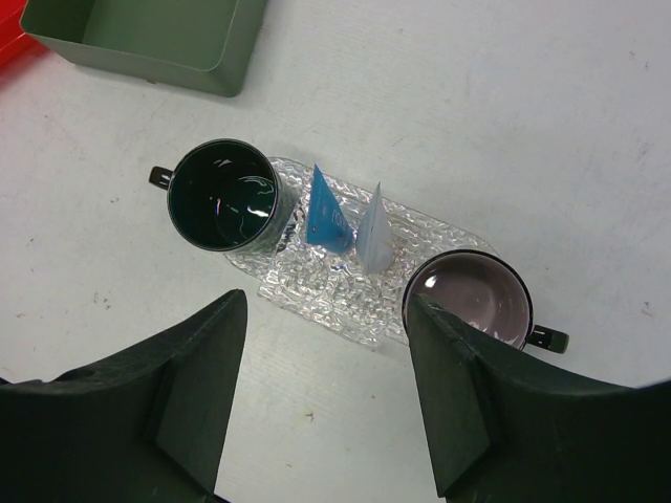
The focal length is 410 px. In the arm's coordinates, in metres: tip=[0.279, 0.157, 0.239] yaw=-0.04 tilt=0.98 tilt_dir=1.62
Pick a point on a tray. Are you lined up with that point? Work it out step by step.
Tray: pixel (178, 42)
Going straight down, the gripper lands at: (354, 297)
Error right in the image ≈ -0.189 m
Error up in the image ≈ 0.263 m
Image right, in the arm's axes = (cos(yaw), sin(yaw)) = (cos(-0.04), sin(-0.04)) = (0.999, -0.040)
Image up, in the arm's axes = (-sin(yaw), cos(yaw)) = (0.040, 0.999)
Move = error right · image right + error up · image up = -0.189 · (0.999, -0.040) + 0.263 · (0.040, 0.999) = (-0.178, 0.270) m
Goal = tip + move = (0.279, 0.157) + (-0.178, 0.270) = (0.101, 0.427) m
Distance to move = √((-0.178)² + 0.270²) = 0.323 m
Lined up (within 0.02 m)? 0.323 ≥ 0.02, so no
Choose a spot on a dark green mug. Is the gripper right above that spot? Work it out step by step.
Dark green mug: pixel (229, 201)
Going straight down, the gripper lands at: (354, 297)
Error right in the image ≈ -0.126 m
Error up in the image ≈ 0.090 m
Image right, in the arm's axes = (cos(yaw), sin(yaw)) = (cos(-0.04), sin(-0.04)) = (0.999, -0.040)
Image up, in the arm's axes = (-sin(yaw), cos(yaw)) = (0.040, 0.999)
Move = error right · image right + error up · image up = -0.126 · (0.999, -0.040) + 0.090 · (0.040, 0.999) = (-0.122, 0.095) m
Goal = tip + move = (0.279, 0.157) + (-0.122, 0.095) = (0.157, 0.252) m
Distance to move = √((-0.122)² + 0.095²) = 0.155 m
Lined up (within 0.02 m)? 0.155 ≥ 0.02, so no
